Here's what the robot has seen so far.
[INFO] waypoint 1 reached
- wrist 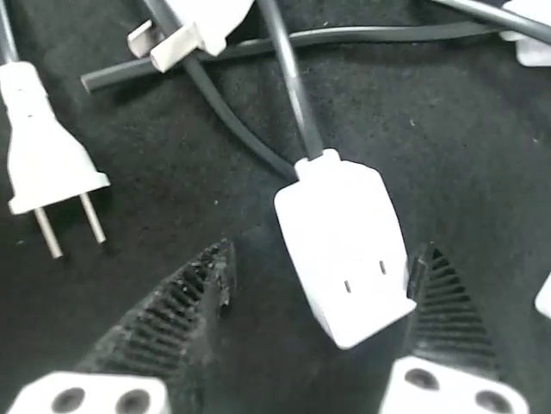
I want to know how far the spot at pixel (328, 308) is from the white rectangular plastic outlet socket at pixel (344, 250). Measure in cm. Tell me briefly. About 1.8 centimeters, straight-line.
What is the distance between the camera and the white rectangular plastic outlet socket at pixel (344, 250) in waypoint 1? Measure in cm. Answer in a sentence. It's roughly 10.8 centimeters from the lens.
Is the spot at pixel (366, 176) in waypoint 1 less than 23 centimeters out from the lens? yes
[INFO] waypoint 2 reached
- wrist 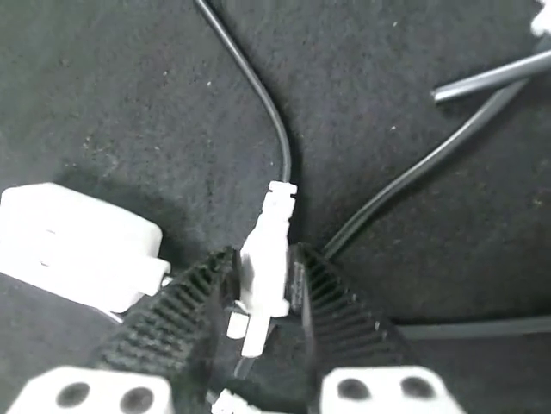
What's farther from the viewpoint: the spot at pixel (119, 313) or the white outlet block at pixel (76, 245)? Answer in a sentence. The spot at pixel (119, 313) is further.
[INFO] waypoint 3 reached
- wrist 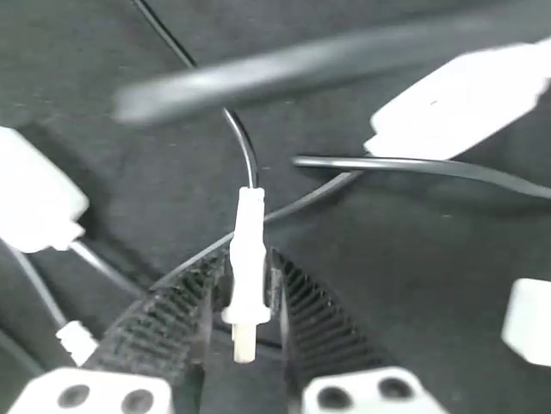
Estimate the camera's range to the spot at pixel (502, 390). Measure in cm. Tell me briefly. 17.3 centimeters.
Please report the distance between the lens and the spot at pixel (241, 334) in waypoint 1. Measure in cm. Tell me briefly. Close to 13.1 centimeters.
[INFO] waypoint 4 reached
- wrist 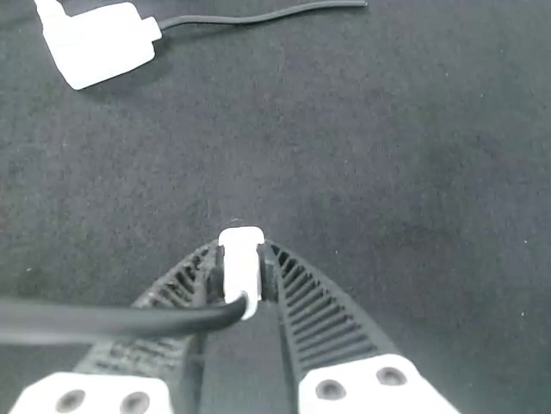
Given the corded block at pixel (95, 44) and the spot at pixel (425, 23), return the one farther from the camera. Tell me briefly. The spot at pixel (425, 23), I'd say.
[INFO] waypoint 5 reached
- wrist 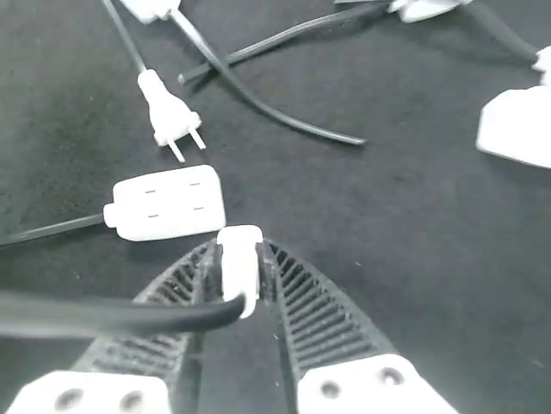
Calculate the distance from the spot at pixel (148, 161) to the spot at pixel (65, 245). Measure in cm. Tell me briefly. Close to 5.9 centimeters.
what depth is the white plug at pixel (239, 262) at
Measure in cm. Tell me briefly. Close to 12.3 centimeters.
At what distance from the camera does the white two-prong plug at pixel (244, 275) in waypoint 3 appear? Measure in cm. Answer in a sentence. Its depth is about 12.3 centimeters.
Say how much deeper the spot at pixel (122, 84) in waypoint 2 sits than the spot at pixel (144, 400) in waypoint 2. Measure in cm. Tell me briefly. About 5.7 centimeters further away.
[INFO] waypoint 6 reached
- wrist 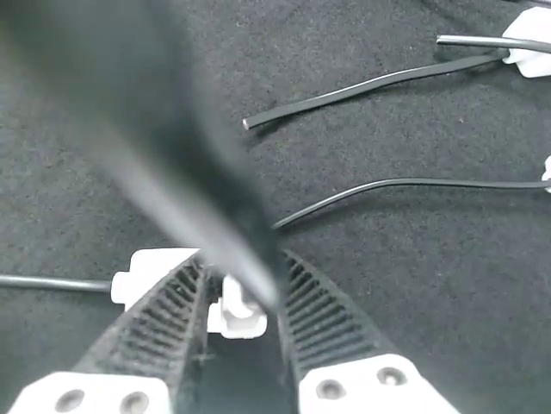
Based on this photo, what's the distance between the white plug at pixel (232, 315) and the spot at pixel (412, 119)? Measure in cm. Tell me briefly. Looks like 12.6 centimeters.
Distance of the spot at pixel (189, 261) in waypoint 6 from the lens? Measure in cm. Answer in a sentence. It's about 11.5 centimeters away.
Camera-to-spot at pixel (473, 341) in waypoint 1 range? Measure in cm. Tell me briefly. Estimated at 8.5 centimeters.
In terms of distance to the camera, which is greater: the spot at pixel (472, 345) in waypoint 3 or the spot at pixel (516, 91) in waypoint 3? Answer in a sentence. It's the spot at pixel (472, 345) in waypoint 3.
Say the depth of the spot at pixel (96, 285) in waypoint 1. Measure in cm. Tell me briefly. About 12.3 centimeters from the camera.
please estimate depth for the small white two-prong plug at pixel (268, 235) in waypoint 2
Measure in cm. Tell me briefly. Estimated at 12.2 centimeters.
